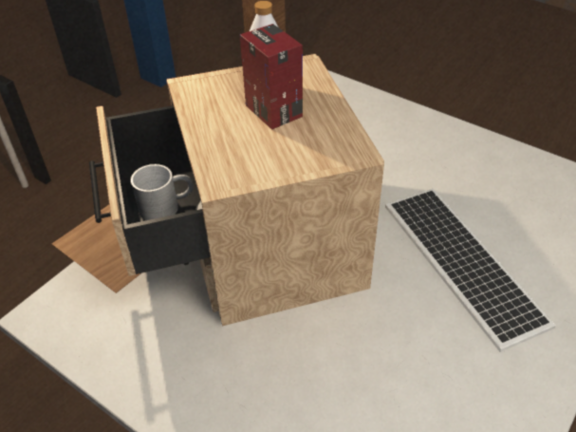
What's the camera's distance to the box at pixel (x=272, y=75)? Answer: approximately 1.062 meters
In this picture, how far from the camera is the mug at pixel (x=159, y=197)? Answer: approximately 1.160 meters
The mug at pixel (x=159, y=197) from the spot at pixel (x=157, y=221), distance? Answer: approximately 0.126 meters
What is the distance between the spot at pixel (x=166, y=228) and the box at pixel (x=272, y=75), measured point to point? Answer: approximately 0.313 meters
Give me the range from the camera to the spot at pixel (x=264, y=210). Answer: approximately 1.058 meters
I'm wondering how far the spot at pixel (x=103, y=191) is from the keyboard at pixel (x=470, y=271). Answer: approximately 1.932 meters
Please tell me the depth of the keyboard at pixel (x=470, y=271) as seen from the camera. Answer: approximately 1.308 meters
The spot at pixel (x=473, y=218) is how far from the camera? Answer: approximately 1.439 meters
